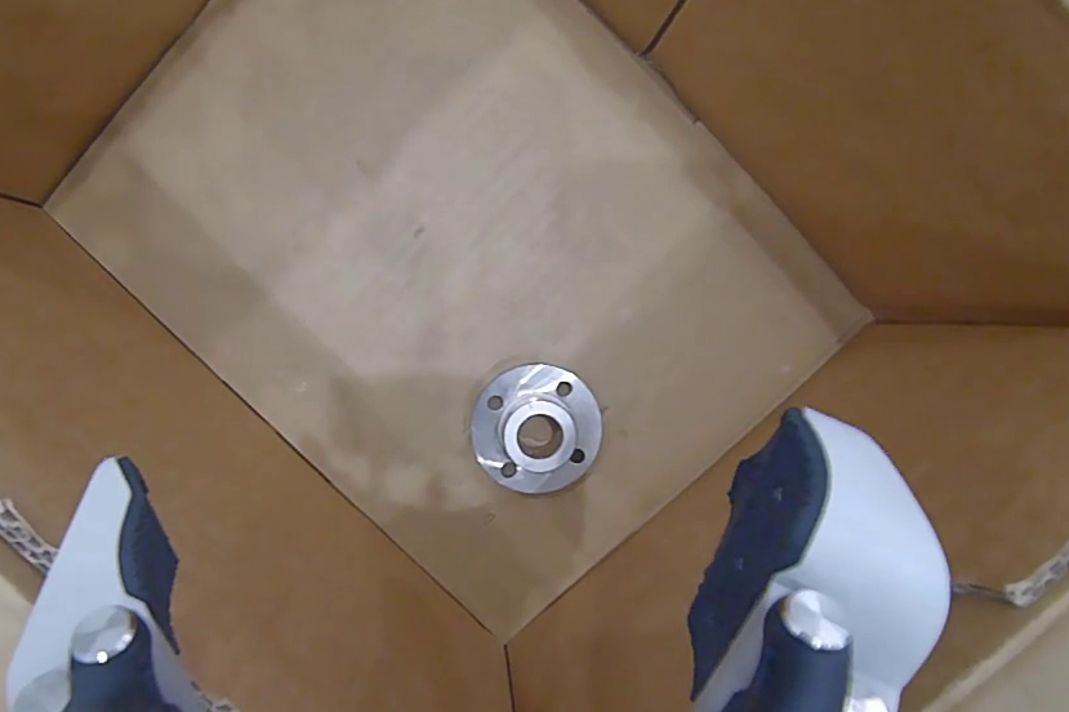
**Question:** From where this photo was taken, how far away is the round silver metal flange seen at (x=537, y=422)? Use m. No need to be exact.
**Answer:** roughly 0.27 meters

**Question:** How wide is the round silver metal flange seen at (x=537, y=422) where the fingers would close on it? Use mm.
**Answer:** roughly 57 millimeters

